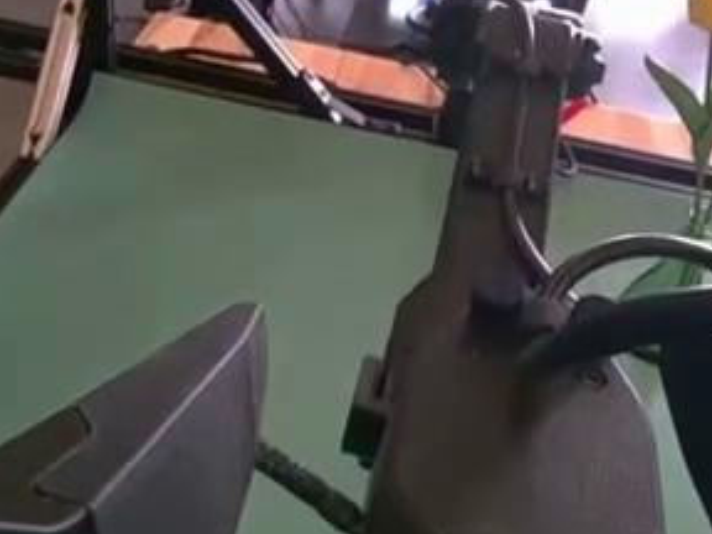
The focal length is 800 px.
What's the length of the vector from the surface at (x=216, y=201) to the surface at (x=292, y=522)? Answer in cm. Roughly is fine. 30 cm
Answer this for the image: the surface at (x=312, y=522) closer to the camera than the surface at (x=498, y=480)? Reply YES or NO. NO
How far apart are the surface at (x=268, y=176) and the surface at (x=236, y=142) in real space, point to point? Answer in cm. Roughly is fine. 6 cm
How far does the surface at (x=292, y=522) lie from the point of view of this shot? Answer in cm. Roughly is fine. 49 cm
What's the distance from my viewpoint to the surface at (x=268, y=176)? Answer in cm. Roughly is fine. 73 cm
